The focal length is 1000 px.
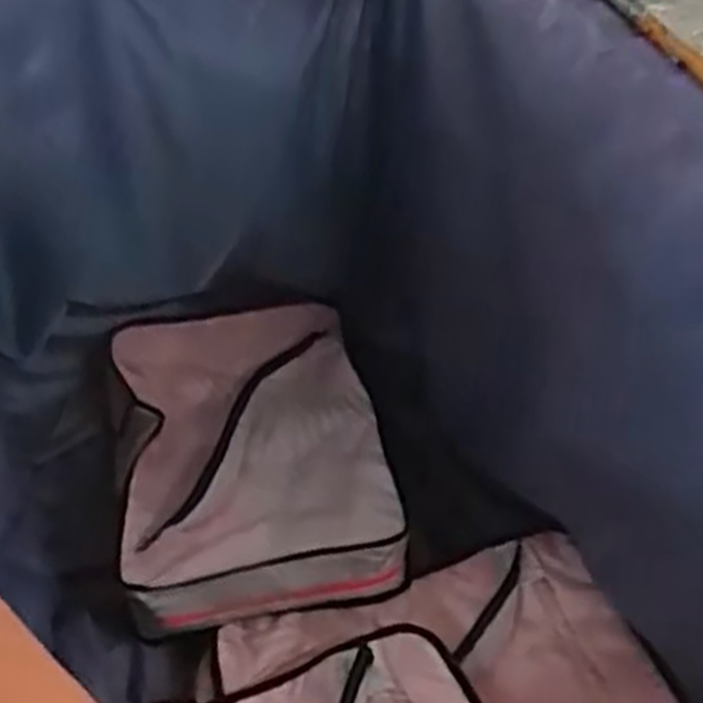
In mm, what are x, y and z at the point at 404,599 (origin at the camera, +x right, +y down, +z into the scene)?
(64, 302, 1207)

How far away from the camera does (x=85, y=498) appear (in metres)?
1.384

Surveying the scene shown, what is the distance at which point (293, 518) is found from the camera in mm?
1191

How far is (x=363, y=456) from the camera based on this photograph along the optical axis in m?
1.239

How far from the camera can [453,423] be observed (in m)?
1.303

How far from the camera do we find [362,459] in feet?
4.044

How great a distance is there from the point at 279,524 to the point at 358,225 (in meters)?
0.371

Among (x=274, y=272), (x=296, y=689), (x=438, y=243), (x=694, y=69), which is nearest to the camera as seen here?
(x=694, y=69)

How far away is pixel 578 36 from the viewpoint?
0.921 metres

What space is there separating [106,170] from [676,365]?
2.192ft

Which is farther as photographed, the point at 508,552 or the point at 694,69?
the point at 508,552

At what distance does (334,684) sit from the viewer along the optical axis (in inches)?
41.82

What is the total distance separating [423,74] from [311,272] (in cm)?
30.0

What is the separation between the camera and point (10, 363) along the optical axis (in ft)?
4.391

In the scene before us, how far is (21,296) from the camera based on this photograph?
3.983 feet

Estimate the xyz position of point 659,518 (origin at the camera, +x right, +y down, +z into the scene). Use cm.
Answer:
(30.6, 16.6, 98.8)

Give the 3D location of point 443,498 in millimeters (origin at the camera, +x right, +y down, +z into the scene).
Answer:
(121, 194, 1314)

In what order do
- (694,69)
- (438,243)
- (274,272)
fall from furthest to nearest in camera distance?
(274,272) > (438,243) > (694,69)

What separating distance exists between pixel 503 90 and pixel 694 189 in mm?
247

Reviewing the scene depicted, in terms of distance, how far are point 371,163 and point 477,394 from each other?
317mm

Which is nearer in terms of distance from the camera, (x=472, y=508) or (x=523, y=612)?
(x=523, y=612)

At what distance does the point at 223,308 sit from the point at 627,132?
2.168 ft

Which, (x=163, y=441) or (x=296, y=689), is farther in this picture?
(x=163, y=441)
